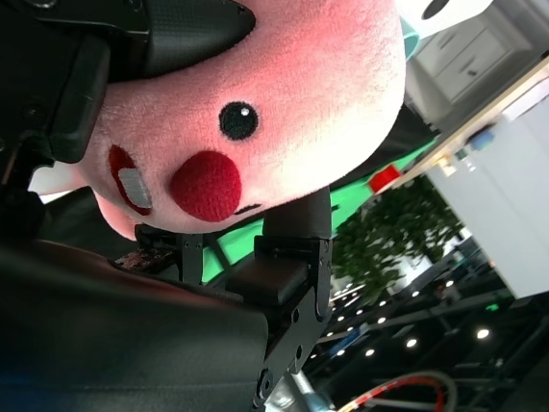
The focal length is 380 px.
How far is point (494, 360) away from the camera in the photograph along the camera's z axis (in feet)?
10.261

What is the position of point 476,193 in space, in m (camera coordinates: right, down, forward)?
(1.356, -0.087, 2.520)

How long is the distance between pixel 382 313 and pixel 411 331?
37.9 cm

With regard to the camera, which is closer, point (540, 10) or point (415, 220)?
point (540, 10)

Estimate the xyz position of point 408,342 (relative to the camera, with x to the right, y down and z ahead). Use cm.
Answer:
(146.6, 149.3, 408.9)

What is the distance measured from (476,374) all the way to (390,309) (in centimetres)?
126.4

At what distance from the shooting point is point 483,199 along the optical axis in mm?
2507

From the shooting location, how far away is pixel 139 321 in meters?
0.062

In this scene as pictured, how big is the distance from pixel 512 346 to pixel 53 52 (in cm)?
380.8

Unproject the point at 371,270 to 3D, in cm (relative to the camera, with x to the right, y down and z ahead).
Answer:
(124.0, 82.9, 481.2)

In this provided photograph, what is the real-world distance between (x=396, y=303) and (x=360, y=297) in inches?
21.65

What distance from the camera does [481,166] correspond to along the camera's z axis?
2.414 m

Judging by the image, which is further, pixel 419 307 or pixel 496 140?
pixel 419 307

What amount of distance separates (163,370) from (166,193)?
0.041 metres

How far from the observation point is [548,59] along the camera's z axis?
5.117 ft

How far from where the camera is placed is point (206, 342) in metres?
0.070

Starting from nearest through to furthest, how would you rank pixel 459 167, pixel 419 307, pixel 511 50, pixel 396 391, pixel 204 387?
pixel 204 387 → pixel 511 50 → pixel 459 167 → pixel 396 391 → pixel 419 307

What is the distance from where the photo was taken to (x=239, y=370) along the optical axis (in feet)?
0.252

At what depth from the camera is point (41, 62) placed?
0.207ft

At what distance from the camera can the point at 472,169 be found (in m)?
2.470

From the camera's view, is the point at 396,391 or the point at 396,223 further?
the point at 396,223

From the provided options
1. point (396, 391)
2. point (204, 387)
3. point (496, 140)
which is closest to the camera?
point (204, 387)

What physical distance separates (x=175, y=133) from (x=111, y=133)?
1.4 centimetres
